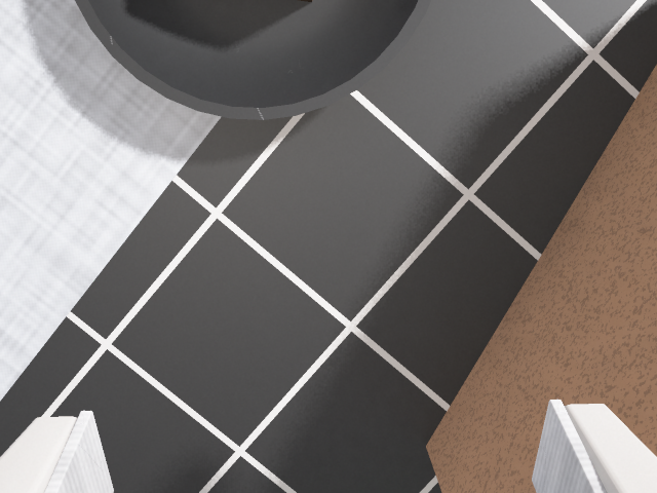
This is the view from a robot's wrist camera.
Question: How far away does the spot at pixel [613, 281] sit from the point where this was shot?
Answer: That's 13.7 centimeters.

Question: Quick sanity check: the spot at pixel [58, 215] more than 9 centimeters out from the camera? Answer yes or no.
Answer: Yes

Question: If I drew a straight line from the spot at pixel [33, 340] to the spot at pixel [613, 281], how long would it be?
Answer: About 16.2 centimeters, straight-line.

